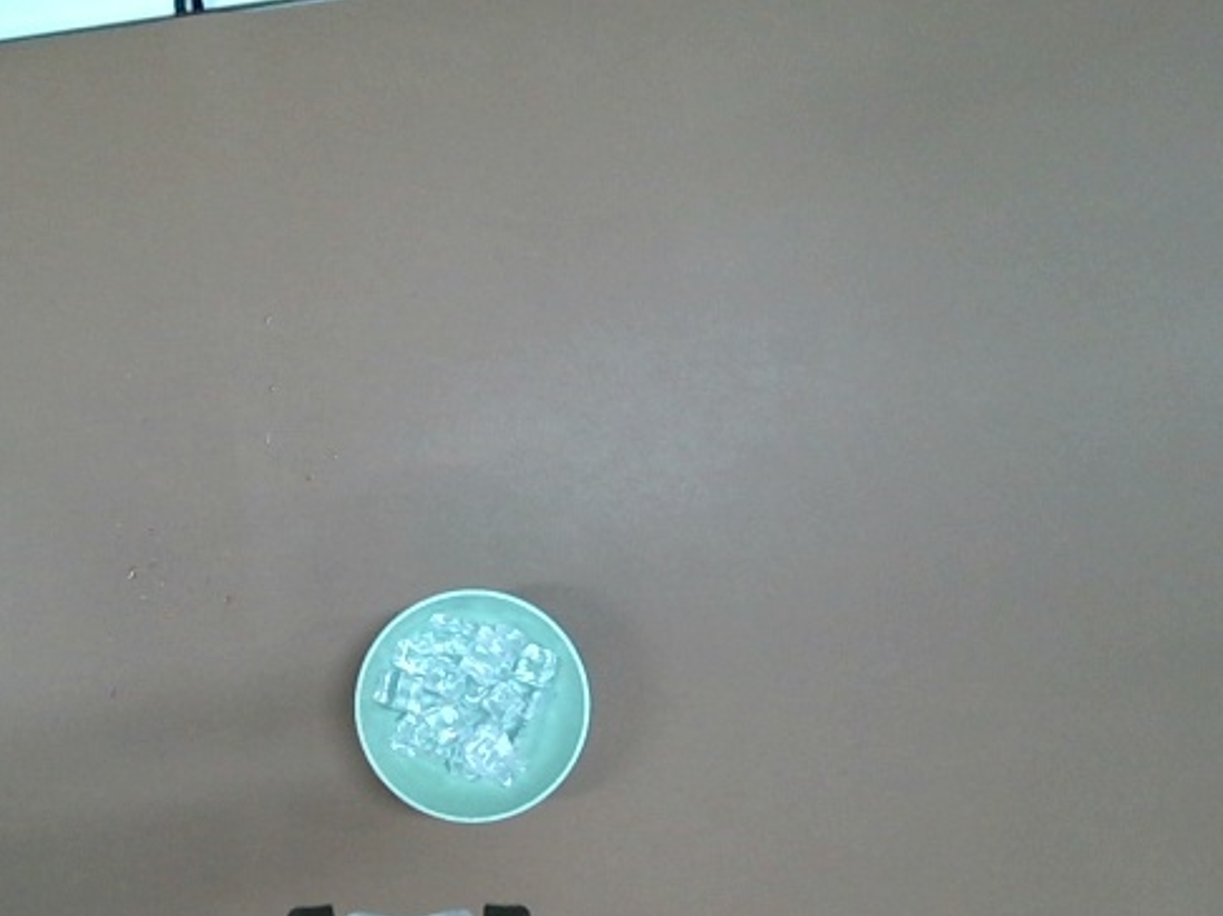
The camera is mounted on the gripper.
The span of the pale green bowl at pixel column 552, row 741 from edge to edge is 13.8 cm.
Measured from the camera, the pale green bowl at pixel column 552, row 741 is 58.1 cm away.
